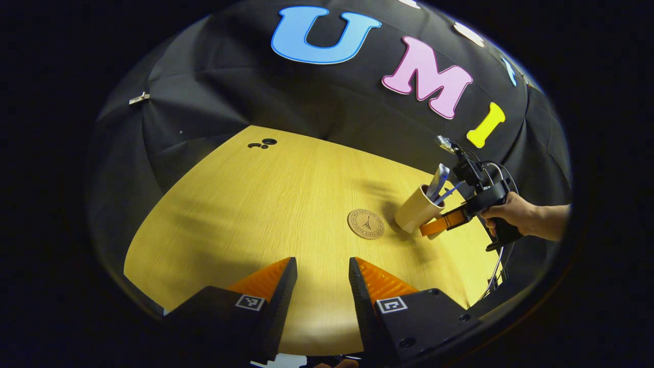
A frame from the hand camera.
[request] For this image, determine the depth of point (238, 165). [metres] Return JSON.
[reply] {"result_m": 0.401}
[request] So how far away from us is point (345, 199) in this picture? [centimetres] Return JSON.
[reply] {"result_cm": 41.3}
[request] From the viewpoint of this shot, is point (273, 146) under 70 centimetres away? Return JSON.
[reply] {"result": true}
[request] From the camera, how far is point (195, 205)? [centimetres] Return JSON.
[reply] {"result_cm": 26.0}
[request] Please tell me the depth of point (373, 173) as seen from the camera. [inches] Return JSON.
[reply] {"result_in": 22.2}
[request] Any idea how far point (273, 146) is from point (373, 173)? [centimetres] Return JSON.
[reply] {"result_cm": 36.9}
